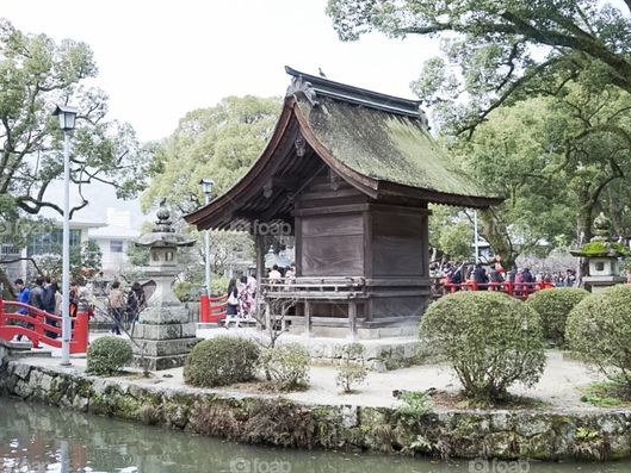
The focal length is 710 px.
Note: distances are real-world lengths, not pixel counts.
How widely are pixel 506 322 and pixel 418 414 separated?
1.78 metres

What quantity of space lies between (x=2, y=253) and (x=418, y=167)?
2165 cm

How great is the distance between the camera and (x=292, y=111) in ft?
47.7

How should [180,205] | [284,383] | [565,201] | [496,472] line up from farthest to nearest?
[180,205] → [565,201] → [284,383] → [496,472]

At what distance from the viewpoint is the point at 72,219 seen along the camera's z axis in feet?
133

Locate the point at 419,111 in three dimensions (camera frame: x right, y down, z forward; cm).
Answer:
(268, -328, 1894)

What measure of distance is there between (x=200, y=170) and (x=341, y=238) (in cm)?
2300

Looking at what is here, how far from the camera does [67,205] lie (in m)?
14.2

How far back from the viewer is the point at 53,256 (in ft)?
94.0

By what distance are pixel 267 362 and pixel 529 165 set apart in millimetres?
16744

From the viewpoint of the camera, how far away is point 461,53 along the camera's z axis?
68.4ft

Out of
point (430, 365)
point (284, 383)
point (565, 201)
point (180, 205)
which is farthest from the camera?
point (180, 205)

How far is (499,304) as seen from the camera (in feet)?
33.7

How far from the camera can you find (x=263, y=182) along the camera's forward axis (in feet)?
50.0

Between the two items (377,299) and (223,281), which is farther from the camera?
(223,281)

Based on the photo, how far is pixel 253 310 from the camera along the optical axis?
19.3 m

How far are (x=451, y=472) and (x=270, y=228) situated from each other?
29.9 ft

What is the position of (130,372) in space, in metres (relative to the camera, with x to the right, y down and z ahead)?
(-3.59, 2.65, 13.51)

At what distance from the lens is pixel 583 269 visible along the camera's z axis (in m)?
19.5

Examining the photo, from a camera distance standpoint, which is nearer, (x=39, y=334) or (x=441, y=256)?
(x=39, y=334)

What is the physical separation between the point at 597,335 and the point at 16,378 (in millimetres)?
11067

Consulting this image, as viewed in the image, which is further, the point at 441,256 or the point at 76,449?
the point at 441,256

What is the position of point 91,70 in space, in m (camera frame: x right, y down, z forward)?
(-8.14, -6.03, 25.00)
